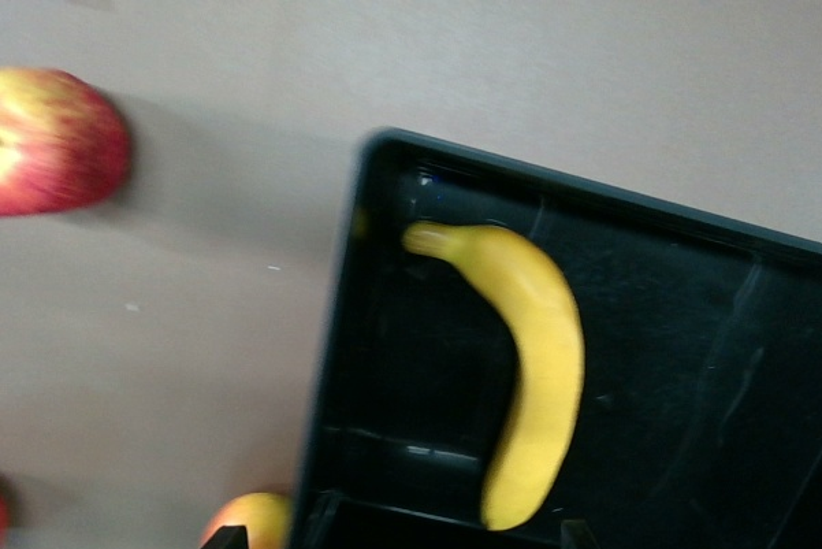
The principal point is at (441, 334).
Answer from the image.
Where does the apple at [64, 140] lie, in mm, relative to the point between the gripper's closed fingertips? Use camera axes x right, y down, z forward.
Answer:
(-154, -147, 65)
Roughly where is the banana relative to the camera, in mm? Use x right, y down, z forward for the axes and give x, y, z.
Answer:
(30, -34, 264)
